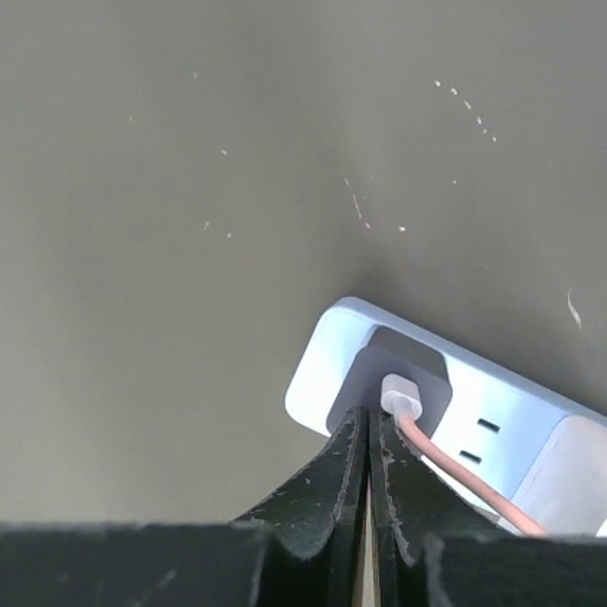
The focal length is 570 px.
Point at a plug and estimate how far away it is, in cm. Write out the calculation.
Location: (401, 400)
Edges: (381, 392), (420, 400)
Size in pixels = sqrt((420 - 381)^2 + (400 - 392)^2) = 40 px
Actual size: about 1.1 cm
Distance from the camera = focal length * actual size / size in pixels = 570 * 1.1 / 40 = 15.7 cm
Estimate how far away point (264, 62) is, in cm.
18.9
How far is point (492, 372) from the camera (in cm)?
19.1
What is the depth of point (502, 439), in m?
0.192
